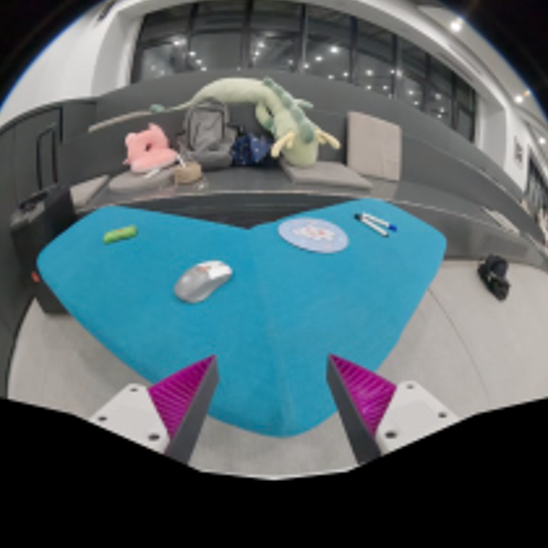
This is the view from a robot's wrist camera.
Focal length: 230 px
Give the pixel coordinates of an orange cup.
Orange cup not visible.
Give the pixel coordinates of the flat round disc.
(314, 236)
